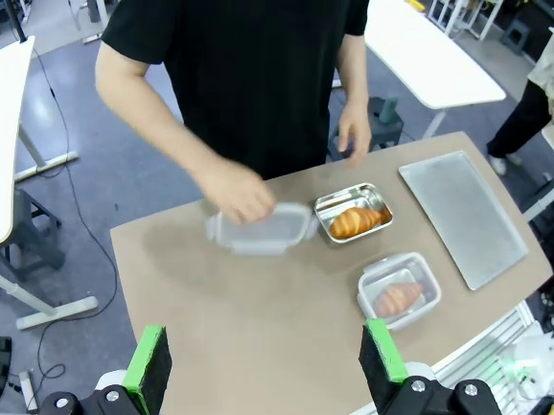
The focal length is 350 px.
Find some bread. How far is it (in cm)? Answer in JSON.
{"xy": [398, 297], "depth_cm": 74.1}
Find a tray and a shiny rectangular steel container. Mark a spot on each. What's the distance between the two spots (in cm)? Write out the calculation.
Tray: at (479, 235), depth ≈ 88.6 cm
Shiny rectangular steel container: at (362, 195), depth ≈ 88.2 cm
Offset across the image ≈ 38.7 cm
Depth offset = 88.6 − 88.2 = 0.4 cm
Total distance = √(offset across the image² + depth offset²) = √(38.7² + 0.4²) = 38.7 cm
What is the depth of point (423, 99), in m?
1.144
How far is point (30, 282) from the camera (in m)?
1.596
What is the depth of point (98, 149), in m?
2.014
